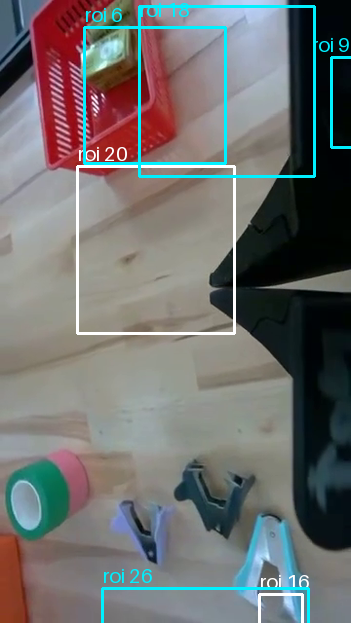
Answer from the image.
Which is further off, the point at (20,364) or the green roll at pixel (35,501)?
The point at (20,364)
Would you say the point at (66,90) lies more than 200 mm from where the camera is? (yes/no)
Yes
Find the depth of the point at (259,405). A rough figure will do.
About 231 mm
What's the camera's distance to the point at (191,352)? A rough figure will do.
About 260 mm
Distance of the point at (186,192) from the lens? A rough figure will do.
About 267 mm
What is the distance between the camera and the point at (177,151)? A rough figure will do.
About 273 mm
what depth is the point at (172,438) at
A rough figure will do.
About 267 mm
